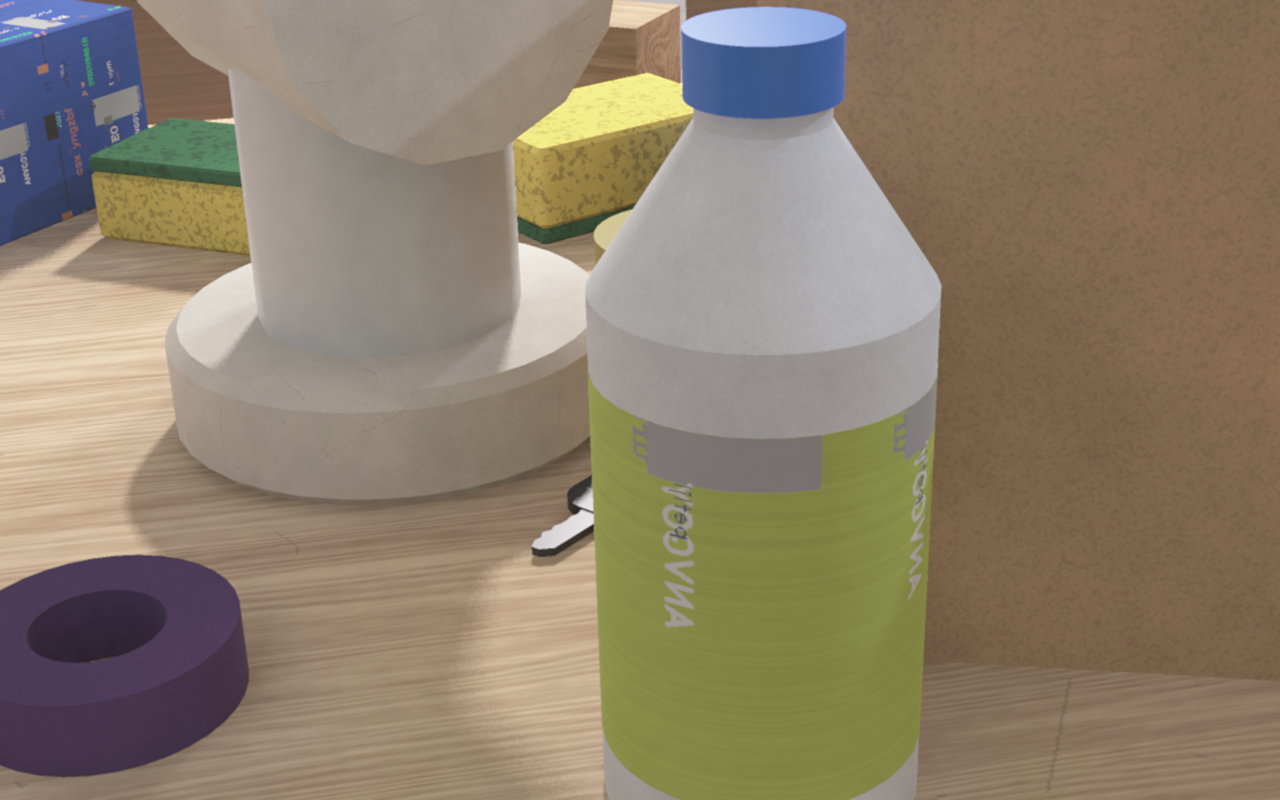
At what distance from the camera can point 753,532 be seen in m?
0.338

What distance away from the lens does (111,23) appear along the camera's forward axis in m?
0.748

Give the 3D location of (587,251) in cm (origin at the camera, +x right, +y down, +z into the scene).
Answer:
(-2.0, -5.7, 70.1)

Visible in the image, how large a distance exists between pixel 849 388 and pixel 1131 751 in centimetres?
13.2

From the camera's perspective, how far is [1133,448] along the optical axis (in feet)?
1.343

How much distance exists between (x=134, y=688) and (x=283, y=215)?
162 mm

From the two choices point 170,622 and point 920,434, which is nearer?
point 920,434

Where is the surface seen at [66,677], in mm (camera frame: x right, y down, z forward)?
(-128, 62, 408)

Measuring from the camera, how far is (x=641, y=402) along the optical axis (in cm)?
33.7

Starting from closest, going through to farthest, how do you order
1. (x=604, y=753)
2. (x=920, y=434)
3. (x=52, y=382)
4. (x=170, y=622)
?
1. (x=920, y=434)
2. (x=604, y=753)
3. (x=170, y=622)
4. (x=52, y=382)

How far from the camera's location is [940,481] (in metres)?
0.420

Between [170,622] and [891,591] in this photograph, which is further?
[170,622]

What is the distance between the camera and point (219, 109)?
344.0 cm

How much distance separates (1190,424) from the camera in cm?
40.5

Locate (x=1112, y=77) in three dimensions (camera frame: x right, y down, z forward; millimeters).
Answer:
(97, -66, 375)

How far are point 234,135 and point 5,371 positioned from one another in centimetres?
16.4

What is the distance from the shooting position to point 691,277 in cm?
32.8

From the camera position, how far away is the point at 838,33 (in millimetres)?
326

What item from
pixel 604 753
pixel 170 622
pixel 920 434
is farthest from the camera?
pixel 170 622

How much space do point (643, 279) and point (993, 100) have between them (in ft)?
0.313

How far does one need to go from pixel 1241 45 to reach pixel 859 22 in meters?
0.077

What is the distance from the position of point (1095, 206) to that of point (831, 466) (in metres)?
0.097
